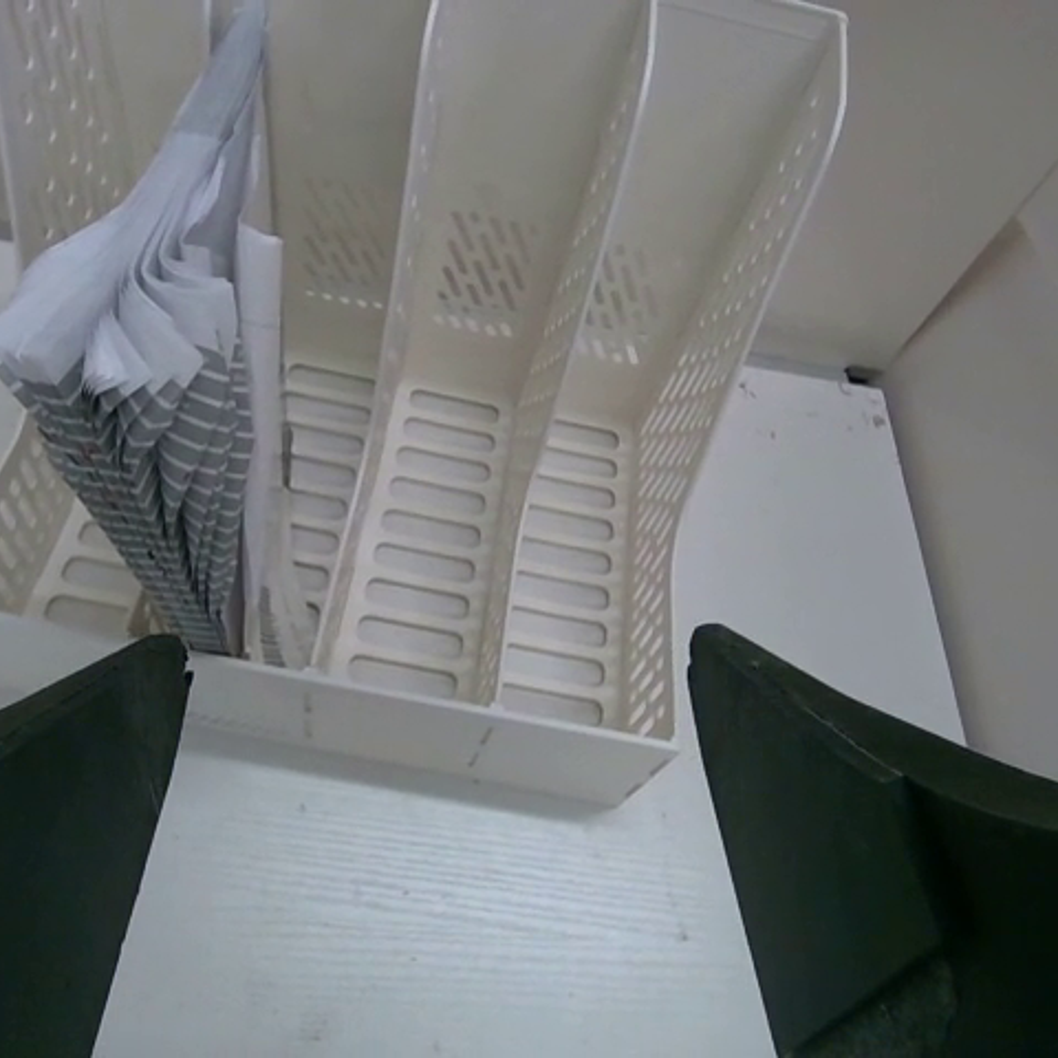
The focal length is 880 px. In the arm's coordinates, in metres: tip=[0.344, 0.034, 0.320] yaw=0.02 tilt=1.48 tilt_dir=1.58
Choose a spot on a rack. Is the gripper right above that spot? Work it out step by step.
Rack: pixel (530, 441)
Spot straight below the gripper: (358, 950)
Offset right in the picture ≈ 0.073 m
Offset up in the picture ≈ 0.240 m
Picture right, in the arm's axes = (cos(yaw), sin(yaw)) = (cos(0.02), sin(0.02)) = (1.000, 0.020)
Picture up, in the arm's axes = (-sin(yaw), cos(yaw)) = (-0.020, 1.000)
Move = offset right × picture right + offset up × picture up = 0.073 × (1.000, 0.020) + 0.240 × (-0.020, 1.000) = (0.068, 0.241) m
Target = tip + move = (0.344, 0.034) + (0.068, 0.241) = (0.412, 0.275) m
Distance to move = √(0.068² + 0.241²) = 0.250 m
Lined up (within 0.02 m)? 0.250 ≥ 0.02, so no
